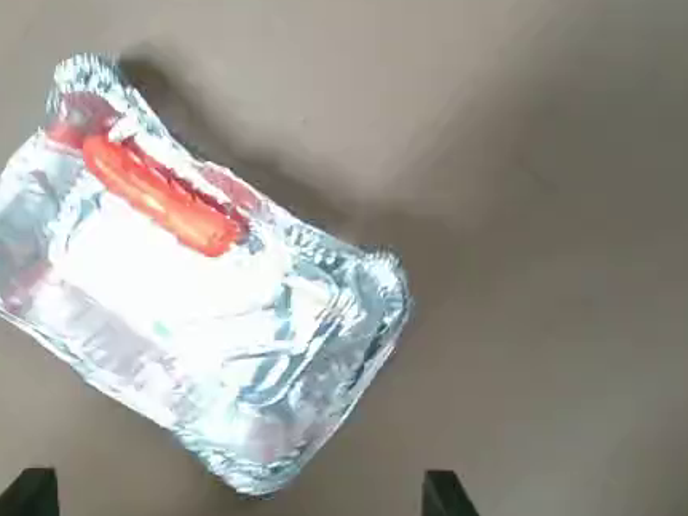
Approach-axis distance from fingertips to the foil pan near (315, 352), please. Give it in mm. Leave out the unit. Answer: 194
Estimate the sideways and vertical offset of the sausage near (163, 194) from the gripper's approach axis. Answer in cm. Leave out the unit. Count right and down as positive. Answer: -5.7, -7.3
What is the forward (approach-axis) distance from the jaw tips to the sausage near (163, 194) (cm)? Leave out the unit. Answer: 19.1
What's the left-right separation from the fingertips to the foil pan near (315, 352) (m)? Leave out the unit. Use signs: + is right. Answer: 0.026
